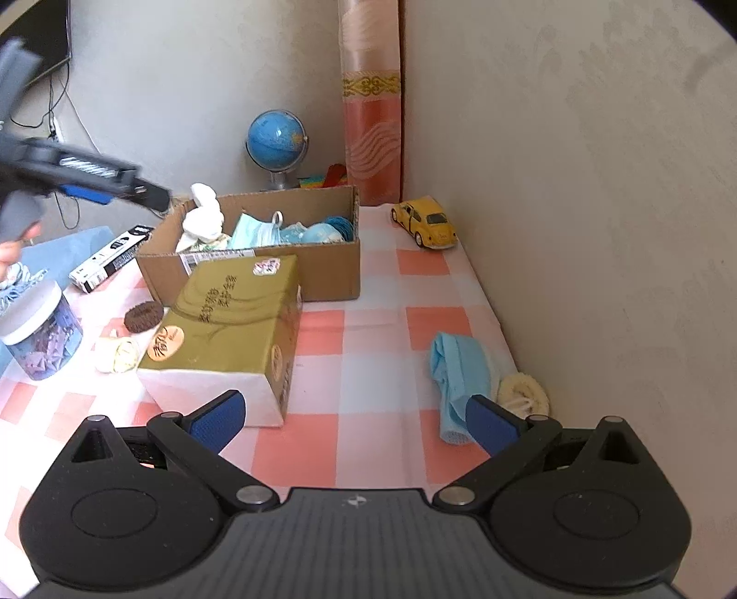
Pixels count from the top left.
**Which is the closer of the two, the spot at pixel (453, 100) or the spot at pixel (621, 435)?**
The spot at pixel (621, 435)

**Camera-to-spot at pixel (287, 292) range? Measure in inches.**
About 9.8 inches

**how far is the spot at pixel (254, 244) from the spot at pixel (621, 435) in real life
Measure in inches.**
About 12.9 inches

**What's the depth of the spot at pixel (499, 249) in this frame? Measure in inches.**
About 11.8 inches

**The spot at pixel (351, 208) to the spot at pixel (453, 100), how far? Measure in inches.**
About 8.2 inches

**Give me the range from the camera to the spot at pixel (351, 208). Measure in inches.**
About 15.6 inches

